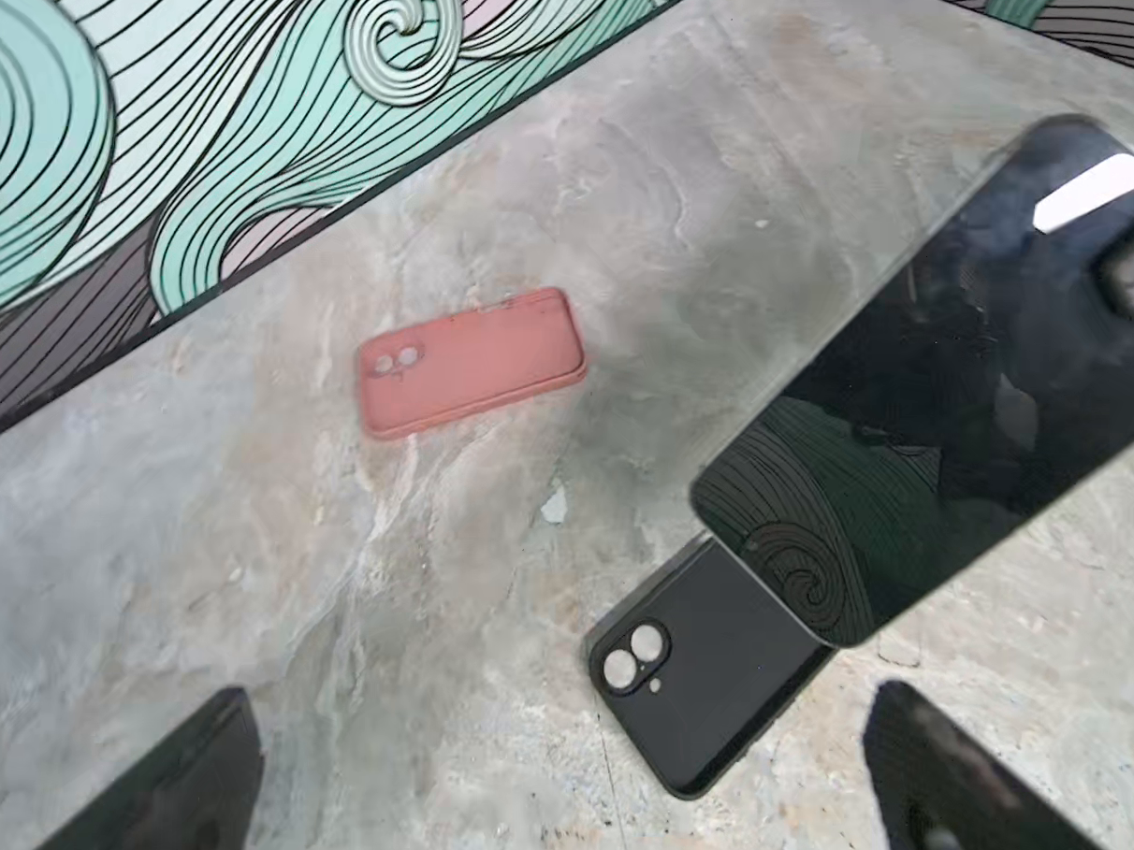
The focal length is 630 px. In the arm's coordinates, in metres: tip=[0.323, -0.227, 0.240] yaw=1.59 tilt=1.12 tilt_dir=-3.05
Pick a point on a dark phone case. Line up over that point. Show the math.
Dark phone case: pixel (742, 656)
Where the gripper would land: (629, 813)
Error right in the picture ~ 0.059 m
Error up in the picture ~ 0.058 m
Picture right, in the arm's axes = (cos(yaw), sin(yaw)) = (cos(1.59), sin(1.59)) = (-0.019, 1.000)
Picture up, in the arm's axes = (-sin(yaw), cos(yaw)) = (-1.000, -0.019)
Move = error right * picture right + error up * picture up = 0.059 * (-0.019, 1.000) + 0.058 * (-1.000, -0.019) = (-0.059, 0.058) m
Target = tip + move = (0.323, -0.227) + (-0.059, 0.058) = (0.264, -0.169) m
Distance to move = sqrt((-0.059)**2 + 0.058**2) = 0.083 m
Already lined up (within 0.02 m)? 0.083 >= 0.02, so no
